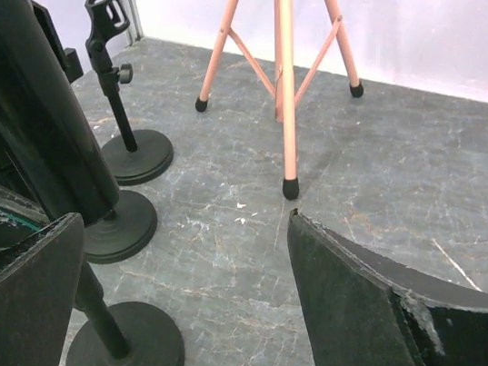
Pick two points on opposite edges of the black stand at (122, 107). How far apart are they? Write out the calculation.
Actual size ≈ 23.3 cm
Edges: (86, 2), (148, 181)
Apparent size = √((148 − 86)² + (181 − 2)²) = 189 px
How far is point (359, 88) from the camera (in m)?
0.604
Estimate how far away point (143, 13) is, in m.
0.937
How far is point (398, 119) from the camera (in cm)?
56.2
